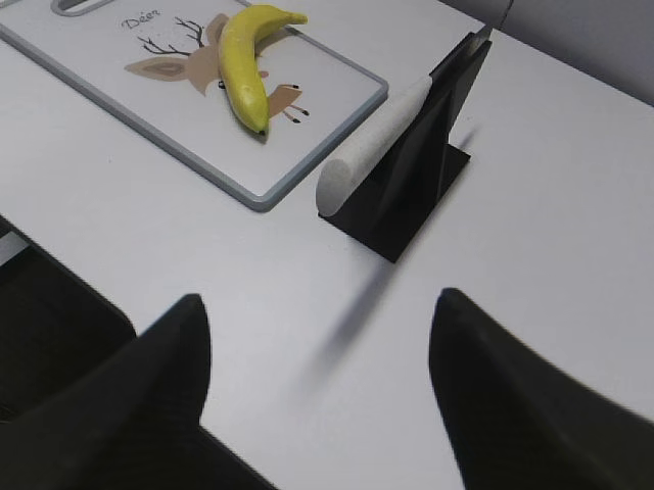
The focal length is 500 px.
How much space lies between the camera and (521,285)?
41.9 centimetres

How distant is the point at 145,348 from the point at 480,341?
0.061 meters

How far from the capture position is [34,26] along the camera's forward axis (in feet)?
1.657

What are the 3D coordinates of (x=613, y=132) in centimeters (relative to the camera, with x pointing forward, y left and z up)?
(55.1, -31.0, 10.2)

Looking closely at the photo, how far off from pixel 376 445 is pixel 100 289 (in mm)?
221

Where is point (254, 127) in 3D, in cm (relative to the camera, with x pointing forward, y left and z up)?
(44.8, 6.6, 8.8)

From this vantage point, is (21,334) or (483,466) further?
(21,334)

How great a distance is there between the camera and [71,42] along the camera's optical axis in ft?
1.638

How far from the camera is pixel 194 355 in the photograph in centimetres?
10.5

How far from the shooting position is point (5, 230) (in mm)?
383

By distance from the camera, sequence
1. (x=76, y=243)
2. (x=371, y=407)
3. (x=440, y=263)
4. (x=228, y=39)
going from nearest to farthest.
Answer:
(x=371, y=407), (x=76, y=243), (x=440, y=263), (x=228, y=39)

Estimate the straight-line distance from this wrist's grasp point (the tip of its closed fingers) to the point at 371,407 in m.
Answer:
0.244

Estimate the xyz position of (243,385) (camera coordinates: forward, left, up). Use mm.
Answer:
(339, 57, -107)

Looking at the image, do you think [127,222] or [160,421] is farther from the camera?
[127,222]

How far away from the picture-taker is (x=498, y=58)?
1.967ft

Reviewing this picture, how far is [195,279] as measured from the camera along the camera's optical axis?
0.378 m

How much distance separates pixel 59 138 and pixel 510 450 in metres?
0.455

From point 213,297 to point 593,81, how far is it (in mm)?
514

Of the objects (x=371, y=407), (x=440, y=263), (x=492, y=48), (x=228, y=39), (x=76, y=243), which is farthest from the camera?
(x=492, y=48)

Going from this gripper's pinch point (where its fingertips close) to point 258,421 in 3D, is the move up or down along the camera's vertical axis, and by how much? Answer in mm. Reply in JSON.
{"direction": "down", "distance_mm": 101}

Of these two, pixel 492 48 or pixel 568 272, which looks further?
pixel 492 48

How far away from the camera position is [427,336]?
1.245 ft

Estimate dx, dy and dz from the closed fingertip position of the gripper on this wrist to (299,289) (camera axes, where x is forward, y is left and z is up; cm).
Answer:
(26.5, 2.1, -2.4)

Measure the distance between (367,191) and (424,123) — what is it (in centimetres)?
6.4

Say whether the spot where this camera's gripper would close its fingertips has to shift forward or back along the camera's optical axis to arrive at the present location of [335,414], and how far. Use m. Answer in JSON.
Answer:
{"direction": "forward", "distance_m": 0.215}

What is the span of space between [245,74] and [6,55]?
0.235 metres

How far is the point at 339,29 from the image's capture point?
1.921 ft
